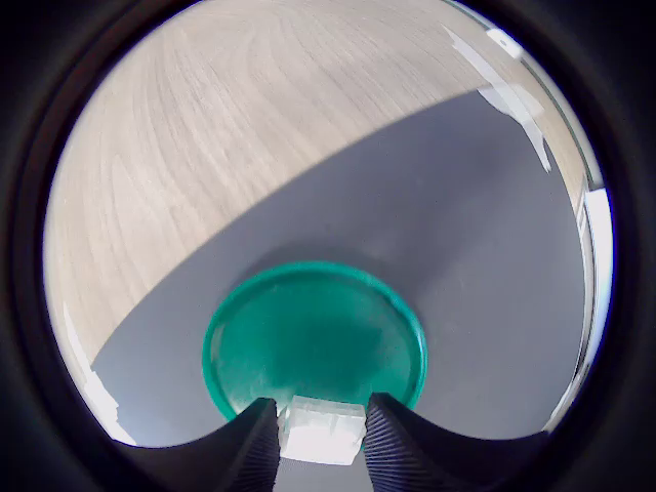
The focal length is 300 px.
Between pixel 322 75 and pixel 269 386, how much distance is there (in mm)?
136

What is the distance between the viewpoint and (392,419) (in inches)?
2.37

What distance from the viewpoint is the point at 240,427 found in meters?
0.054

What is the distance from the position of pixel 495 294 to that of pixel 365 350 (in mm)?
67

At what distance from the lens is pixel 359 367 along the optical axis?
0.341 feet

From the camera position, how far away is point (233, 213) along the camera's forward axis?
102 millimetres

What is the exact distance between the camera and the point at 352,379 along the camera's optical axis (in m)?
0.104

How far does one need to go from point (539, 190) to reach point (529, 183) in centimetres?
1.3

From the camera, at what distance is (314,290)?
101 millimetres

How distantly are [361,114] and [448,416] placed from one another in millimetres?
151

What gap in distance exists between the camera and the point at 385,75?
109mm

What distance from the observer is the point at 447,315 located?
0.110 m

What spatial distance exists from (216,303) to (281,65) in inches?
4.35

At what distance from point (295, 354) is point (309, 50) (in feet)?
0.457

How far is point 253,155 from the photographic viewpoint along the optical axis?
10.3cm

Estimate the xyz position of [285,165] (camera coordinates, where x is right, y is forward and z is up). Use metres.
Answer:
(-0.017, 0.104, 0.033)

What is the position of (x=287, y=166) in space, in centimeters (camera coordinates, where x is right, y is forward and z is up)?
(-1.6, 10.4, 3.3)

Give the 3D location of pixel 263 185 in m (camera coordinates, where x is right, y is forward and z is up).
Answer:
(-0.025, 0.103, 0.026)
